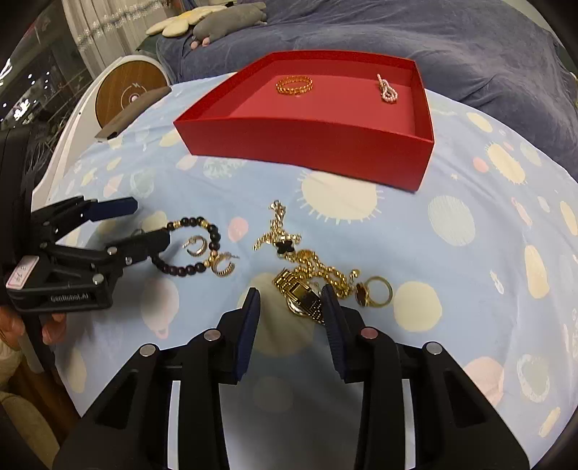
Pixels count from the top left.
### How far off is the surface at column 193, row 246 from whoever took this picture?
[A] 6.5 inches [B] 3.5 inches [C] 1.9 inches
A

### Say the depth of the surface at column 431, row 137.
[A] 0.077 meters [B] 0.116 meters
B

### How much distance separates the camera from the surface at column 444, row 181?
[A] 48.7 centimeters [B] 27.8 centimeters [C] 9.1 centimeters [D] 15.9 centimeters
D

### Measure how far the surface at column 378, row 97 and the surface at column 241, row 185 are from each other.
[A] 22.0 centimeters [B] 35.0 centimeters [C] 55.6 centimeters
A

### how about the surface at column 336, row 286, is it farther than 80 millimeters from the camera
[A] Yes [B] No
A

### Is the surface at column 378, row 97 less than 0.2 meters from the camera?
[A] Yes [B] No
B

